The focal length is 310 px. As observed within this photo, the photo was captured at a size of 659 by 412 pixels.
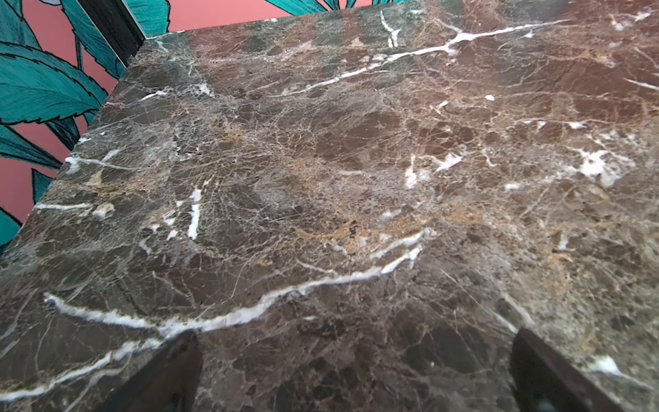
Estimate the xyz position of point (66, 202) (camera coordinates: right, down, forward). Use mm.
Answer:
(-195, -5, 253)

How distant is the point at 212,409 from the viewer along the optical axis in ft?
0.528

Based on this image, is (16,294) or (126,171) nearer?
(16,294)

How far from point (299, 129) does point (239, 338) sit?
0.468 feet

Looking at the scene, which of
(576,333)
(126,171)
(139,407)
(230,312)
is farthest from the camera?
(126,171)

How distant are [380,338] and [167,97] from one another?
279mm

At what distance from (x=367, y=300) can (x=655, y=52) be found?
29.7cm

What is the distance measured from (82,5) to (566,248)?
514mm

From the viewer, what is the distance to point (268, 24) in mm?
348

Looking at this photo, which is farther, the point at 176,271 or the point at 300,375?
the point at 176,271

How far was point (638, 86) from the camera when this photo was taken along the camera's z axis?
207 mm

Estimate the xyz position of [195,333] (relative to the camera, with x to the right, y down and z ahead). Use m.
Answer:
(-0.070, 0.062, 0.180)

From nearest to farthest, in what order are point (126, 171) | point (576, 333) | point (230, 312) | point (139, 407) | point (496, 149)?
point (139, 407) < point (576, 333) < point (230, 312) < point (496, 149) < point (126, 171)

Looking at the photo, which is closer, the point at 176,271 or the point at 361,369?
the point at 361,369

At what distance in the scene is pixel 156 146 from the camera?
0.269 meters

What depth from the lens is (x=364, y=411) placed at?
0.147 metres

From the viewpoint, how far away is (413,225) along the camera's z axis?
0.187 metres

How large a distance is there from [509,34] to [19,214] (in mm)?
472

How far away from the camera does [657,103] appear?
0.198 m

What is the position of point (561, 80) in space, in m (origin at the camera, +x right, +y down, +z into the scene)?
(0.184, -0.093, 0.225)

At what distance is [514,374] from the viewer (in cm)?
9.5

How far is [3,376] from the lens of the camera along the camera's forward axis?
0.190 meters

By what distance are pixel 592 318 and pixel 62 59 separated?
493mm
